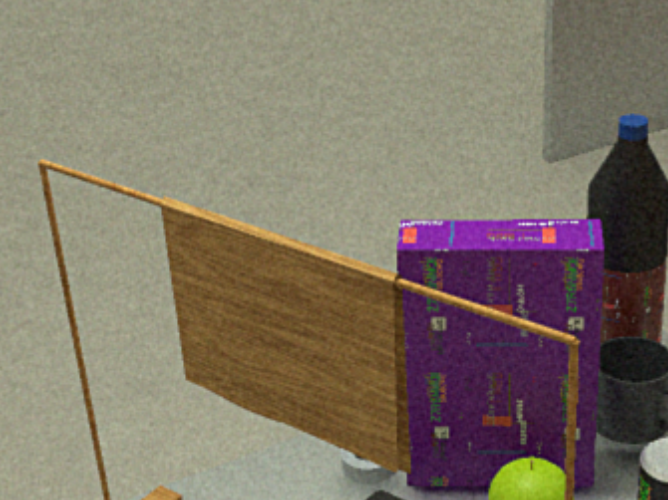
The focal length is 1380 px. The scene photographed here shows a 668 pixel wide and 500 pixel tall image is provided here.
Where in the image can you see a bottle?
(633, 234)

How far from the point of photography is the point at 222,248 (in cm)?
105.0

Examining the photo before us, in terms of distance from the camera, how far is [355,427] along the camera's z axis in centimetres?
103.7

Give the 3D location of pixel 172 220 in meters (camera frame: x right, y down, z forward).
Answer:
(-0.123, -0.023, 1.073)

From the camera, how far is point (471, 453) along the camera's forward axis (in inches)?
54.07

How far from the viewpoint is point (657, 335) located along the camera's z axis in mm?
1497

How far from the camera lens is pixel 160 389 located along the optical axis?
2.699m

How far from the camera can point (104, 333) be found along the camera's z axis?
2888 millimetres

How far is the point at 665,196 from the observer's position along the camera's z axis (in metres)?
1.413

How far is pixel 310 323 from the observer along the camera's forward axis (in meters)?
1.022
